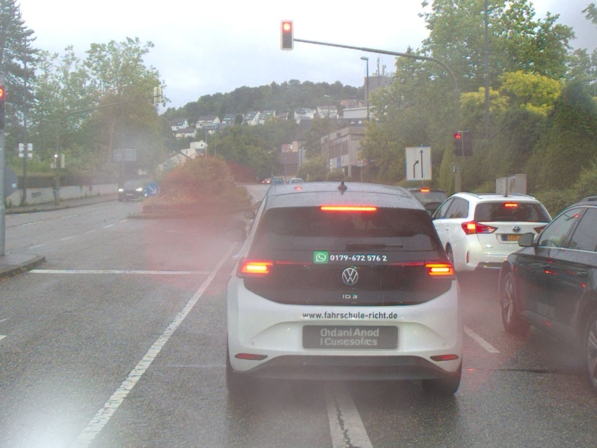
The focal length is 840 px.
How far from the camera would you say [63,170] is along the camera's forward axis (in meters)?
61.5

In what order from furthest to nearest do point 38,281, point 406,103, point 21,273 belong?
point 406,103
point 21,273
point 38,281

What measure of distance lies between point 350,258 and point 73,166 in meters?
62.3

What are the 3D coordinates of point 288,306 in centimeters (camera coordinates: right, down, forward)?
(-7, 54, 583)

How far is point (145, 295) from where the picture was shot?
39.4ft

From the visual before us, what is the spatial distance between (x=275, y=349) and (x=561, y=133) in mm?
22123

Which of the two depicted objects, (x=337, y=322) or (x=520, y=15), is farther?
(x=520, y=15)

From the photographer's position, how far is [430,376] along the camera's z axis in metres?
5.87

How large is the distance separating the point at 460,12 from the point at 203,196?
2460cm

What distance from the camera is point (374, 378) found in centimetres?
572

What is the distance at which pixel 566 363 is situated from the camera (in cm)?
768

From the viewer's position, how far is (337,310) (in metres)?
5.72

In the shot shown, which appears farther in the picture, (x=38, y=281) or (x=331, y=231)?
(x=38, y=281)

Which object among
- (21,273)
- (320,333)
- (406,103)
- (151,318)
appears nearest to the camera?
(320,333)

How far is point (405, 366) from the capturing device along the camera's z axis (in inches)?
229

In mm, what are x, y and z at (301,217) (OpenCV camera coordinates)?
(25, -45, 5952)

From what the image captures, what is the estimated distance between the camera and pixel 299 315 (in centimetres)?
571

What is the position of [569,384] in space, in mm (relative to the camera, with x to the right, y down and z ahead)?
(2106, 1188, 6558)

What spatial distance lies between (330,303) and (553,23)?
54.8m

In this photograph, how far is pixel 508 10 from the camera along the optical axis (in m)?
56.7

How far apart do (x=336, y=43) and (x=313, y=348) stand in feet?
80.3

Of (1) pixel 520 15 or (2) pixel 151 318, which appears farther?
(1) pixel 520 15

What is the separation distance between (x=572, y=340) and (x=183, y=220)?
26.8 metres
